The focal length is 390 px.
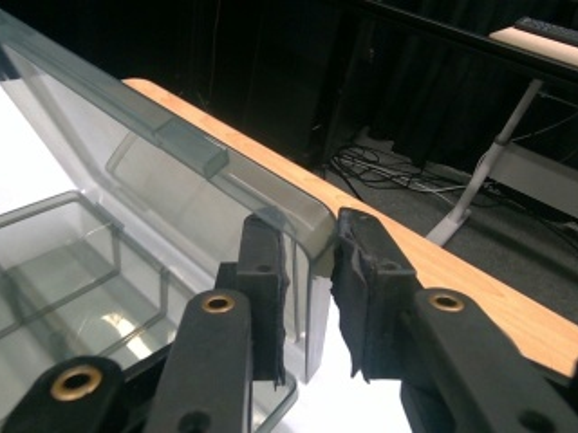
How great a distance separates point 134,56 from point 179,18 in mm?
192

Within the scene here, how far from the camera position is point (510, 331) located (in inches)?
13.08

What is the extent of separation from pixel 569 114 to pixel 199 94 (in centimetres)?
140.2

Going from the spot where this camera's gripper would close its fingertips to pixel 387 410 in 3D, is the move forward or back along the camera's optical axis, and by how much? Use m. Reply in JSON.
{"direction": "forward", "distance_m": 0.120}

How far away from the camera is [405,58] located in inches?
73.29

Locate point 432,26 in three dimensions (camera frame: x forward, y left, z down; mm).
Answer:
(911, -329, -438)

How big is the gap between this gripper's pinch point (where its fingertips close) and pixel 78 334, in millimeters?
180

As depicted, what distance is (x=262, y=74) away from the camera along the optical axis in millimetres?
1475

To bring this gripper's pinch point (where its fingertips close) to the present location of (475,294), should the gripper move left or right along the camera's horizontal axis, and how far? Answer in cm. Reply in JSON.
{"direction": "right", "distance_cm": 16.3}

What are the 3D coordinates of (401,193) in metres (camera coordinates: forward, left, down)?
(1.774, -0.501, -0.101)

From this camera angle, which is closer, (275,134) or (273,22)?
(273,22)

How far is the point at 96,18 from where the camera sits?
108.2 cm

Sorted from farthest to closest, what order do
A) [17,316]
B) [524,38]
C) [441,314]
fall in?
[524,38], [17,316], [441,314]

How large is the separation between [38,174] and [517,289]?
1.53m

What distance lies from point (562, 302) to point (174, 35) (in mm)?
1622

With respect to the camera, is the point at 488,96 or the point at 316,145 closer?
the point at 316,145

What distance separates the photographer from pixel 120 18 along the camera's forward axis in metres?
1.12

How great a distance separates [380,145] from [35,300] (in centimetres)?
202.0

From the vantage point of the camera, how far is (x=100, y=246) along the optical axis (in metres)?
0.27

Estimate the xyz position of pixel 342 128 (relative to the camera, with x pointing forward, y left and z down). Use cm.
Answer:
(163.5, -21.8, -36.2)

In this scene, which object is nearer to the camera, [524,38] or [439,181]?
[524,38]

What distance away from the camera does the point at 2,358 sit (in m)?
0.20

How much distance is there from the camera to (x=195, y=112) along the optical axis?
0.52 metres

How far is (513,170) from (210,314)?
1.65 metres

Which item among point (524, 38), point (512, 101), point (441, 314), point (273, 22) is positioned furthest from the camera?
point (512, 101)

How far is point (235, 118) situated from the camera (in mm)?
1585

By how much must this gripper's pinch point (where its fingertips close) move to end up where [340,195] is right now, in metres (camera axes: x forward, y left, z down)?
(0.328, -0.052, -0.030)
